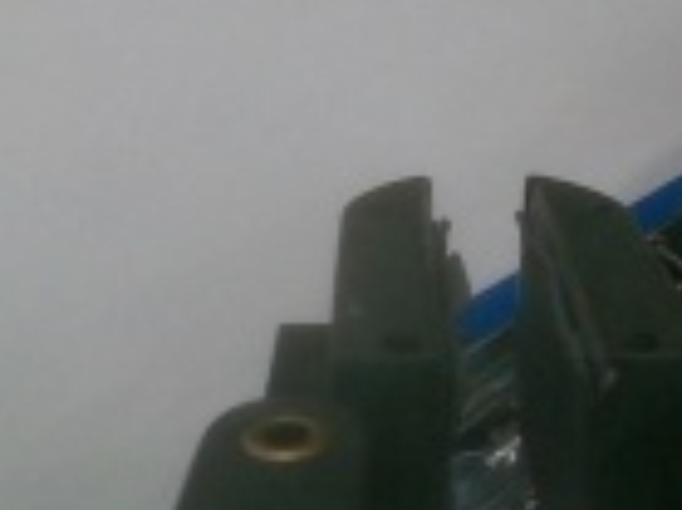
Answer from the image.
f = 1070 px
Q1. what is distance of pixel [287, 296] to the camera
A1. 19.0 cm.

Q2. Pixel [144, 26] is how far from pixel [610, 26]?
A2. 11.2 cm.

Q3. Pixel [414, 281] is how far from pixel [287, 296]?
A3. 10.2 cm.

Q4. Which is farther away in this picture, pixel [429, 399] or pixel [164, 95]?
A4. Pixel [164, 95].

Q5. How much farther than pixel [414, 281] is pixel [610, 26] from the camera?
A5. 16.8 cm.

